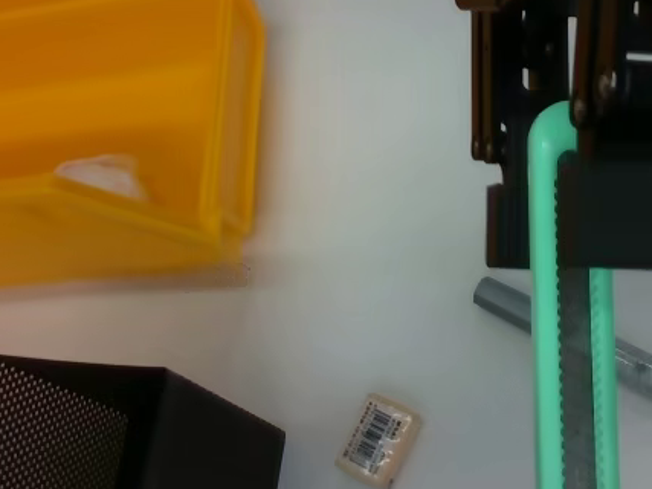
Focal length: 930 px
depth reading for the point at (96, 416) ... 376 mm
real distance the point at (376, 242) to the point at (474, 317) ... 56 mm
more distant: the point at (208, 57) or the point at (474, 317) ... the point at (208, 57)
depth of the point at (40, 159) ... 480 mm
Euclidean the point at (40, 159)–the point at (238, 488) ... 222 mm
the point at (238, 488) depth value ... 343 mm
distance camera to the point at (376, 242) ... 406 mm
